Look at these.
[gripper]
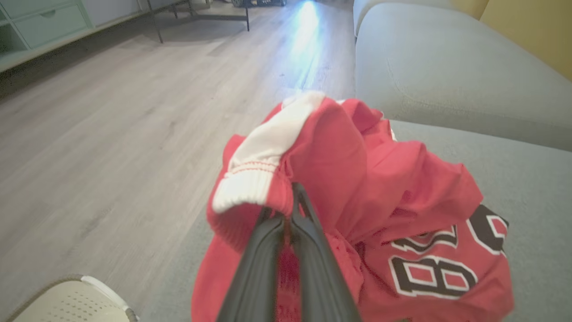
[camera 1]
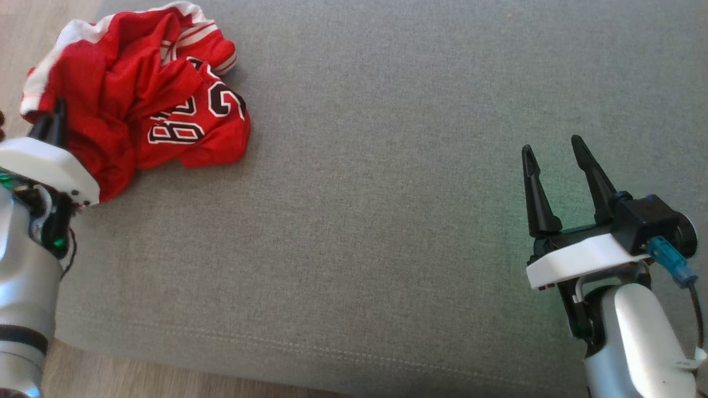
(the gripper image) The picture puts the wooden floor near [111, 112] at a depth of 1007 millimeters.
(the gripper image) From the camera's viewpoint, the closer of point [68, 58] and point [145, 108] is point [145, 108].
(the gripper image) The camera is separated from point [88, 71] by 1306 millimeters.
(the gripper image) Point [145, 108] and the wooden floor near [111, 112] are 154 millimeters apart.
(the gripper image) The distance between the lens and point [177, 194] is 695 millimeters.
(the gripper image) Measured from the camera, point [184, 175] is 752 millimeters away.
